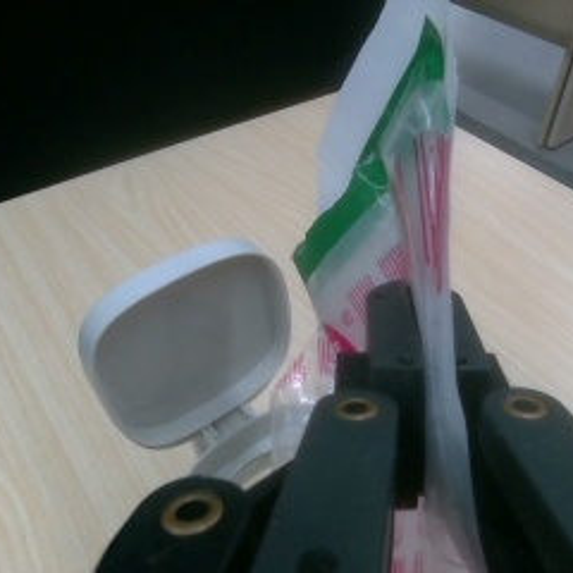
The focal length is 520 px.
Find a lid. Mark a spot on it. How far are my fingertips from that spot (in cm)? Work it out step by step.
Where the fingertips would meet: pixel (400, 317), depth: about 11.2 cm
Lid: pixel (187, 330), depth: about 17.7 cm
Forward = object depth - fingertip depth = 17.7 - 11.2 = 6.5 cm
Right of the fingertips: about -6.8 cm
Down from the fingertips: about 0.9 cm
Distance = sqrt(forward^2 + right^2 + down^2) = sqrt(6.5^2 + (-6.8)^2 + 0.9^2) = 9.4 cm
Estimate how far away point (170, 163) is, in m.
0.512
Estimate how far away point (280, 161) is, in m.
0.524
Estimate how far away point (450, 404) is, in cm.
7.8
